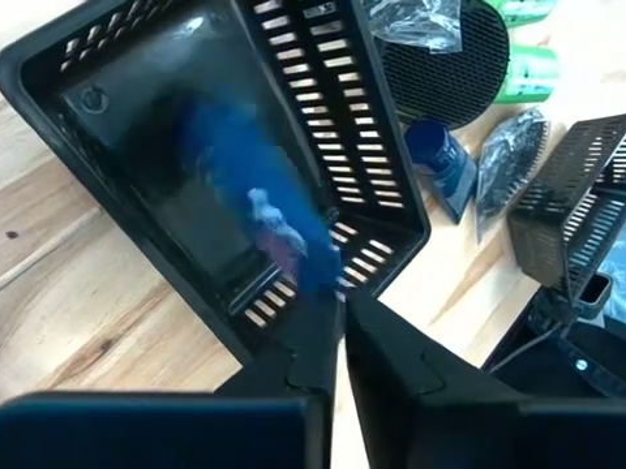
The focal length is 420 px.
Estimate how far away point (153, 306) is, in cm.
19.3
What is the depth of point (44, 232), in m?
0.158
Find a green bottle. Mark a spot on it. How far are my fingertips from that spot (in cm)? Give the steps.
Where the fingertips would meet: at (339, 312), depth ≈ 11.0 cm
Green bottle: at (530, 82), depth ≈ 29.6 cm
Forward = object depth - fingertip depth = 29.6 - 11.0 = 18.6 cm
Right of the fingertips ≈ 15.2 cm
Down from the fingertips ≈ -12.9 cm
Straight-line distance = √(forward² + right² + down²) = √(18.6² + 15.2² + (-12.9)²) = 27.3 cm
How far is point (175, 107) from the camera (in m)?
0.174
